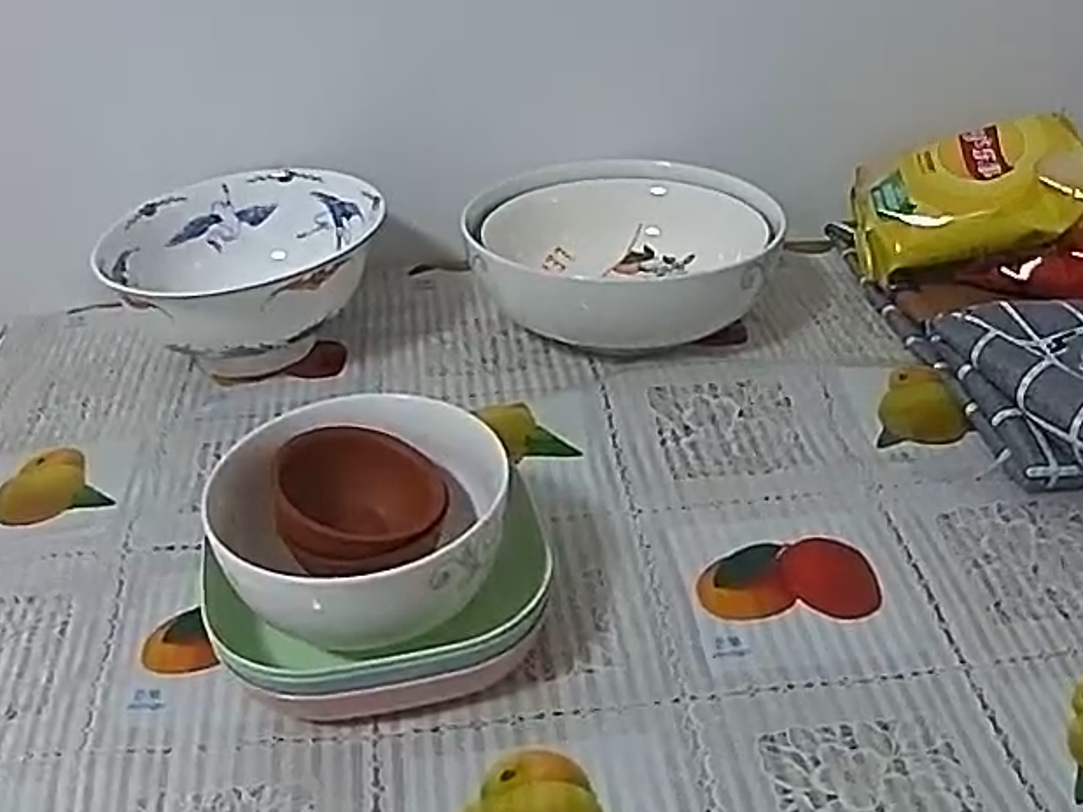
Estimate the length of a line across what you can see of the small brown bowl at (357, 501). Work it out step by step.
Physical span ≈ 7.2 cm
Edges: (273, 500), (448, 500)
Apparent span = 448 - 273 = 175 px
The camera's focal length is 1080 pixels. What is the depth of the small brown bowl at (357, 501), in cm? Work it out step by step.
Distance from the camera = focal length · physical span / apparent span = 1080 · 7.2 / 175 = 44.4 cm
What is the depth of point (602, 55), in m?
0.669
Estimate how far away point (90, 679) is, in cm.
44.0
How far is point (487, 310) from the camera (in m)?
0.684
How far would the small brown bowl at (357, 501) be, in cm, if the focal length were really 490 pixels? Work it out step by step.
Distance from the camera = focal length · physical span / apparent span = 490 · 7.2 / 175 = 20.2 cm
